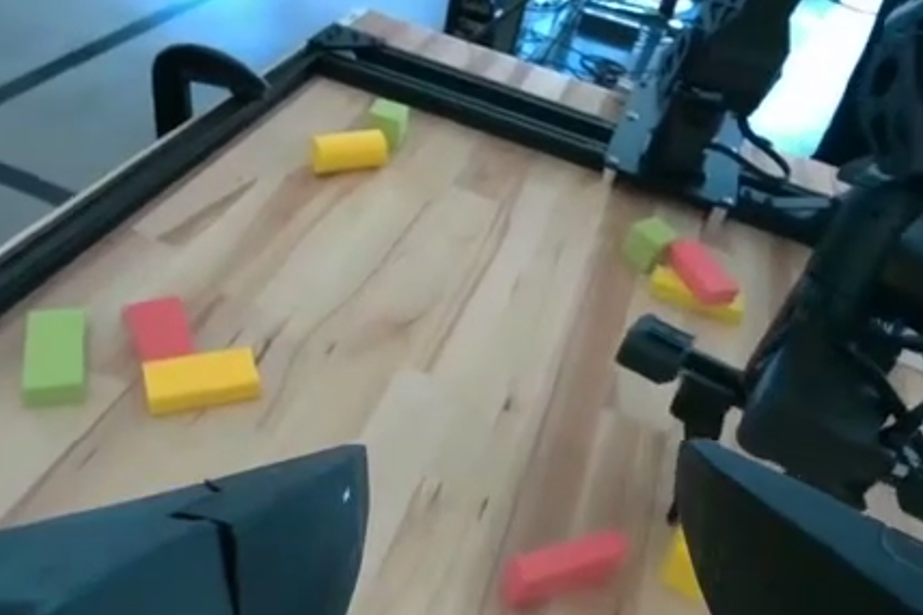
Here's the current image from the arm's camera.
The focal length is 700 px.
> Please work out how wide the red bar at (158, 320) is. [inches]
1.3 in
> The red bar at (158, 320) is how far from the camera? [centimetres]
41.4 cm
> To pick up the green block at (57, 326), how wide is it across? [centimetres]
3.2 cm
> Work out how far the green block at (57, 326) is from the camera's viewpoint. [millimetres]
399 mm
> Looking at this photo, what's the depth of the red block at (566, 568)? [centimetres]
34.3 cm
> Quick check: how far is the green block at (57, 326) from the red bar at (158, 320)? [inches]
2.2 in
